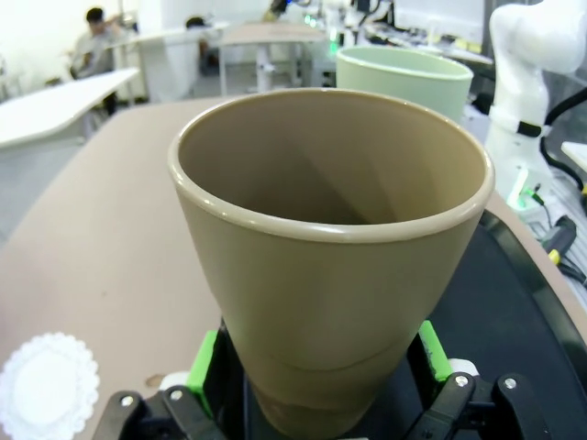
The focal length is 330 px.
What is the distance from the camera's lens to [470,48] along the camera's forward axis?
1.607 m

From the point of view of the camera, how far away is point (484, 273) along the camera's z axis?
0.836 ft

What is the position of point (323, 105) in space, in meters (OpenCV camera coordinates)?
(0.011, -0.044, 0.118)

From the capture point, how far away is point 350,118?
119 mm

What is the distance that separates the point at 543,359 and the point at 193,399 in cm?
23.9

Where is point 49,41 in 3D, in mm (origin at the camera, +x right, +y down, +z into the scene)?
(-3775, -2868, 3649)

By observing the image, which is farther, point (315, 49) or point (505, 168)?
point (315, 49)

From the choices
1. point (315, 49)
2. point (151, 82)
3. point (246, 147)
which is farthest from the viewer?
point (151, 82)

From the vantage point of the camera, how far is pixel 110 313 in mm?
227

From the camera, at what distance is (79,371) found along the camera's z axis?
18.5 centimetres

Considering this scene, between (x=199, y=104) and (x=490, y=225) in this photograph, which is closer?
(x=490, y=225)

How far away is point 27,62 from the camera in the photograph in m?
3.679

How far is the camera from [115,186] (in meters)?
0.375

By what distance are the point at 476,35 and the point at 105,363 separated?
2.114 metres

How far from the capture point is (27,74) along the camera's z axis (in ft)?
12.481

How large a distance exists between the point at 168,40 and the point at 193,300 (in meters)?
3.608

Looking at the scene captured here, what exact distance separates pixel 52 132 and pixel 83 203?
49.5 cm

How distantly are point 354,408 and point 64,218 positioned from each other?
0.362 m

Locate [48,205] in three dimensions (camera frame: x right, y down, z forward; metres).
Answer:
(-0.311, -0.025, 0.348)

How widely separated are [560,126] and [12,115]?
3982 millimetres

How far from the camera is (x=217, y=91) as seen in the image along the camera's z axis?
12.304ft

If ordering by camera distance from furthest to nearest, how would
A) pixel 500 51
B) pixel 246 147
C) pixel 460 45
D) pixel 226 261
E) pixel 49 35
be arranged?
pixel 49 35 → pixel 460 45 → pixel 500 51 → pixel 246 147 → pixel 226 261
